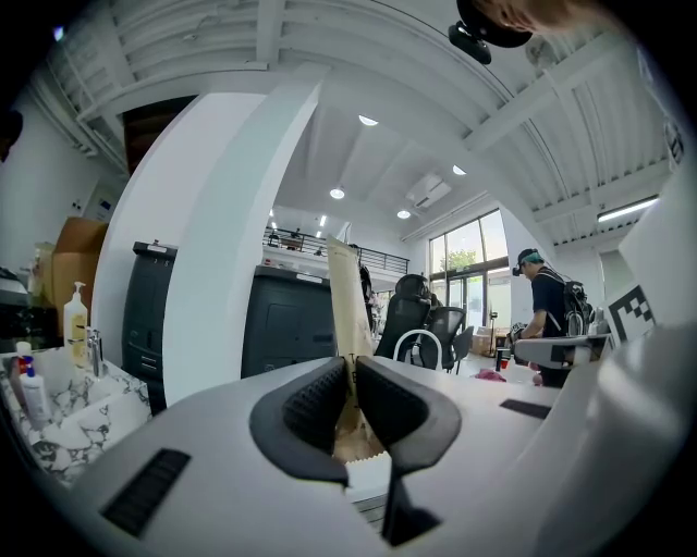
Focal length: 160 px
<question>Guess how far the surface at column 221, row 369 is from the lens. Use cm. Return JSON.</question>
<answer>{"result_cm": 37.9}</answer>
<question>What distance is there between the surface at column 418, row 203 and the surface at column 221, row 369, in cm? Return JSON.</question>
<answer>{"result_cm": 587.3}</answer>
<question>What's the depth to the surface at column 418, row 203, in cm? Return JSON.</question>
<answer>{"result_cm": 485.2}</answer>
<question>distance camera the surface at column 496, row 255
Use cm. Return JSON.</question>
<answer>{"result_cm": 382.4}</answer>
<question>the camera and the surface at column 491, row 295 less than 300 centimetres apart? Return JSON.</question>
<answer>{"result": false}</answer>
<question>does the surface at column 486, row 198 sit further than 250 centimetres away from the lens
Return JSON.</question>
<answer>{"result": true}</answer>
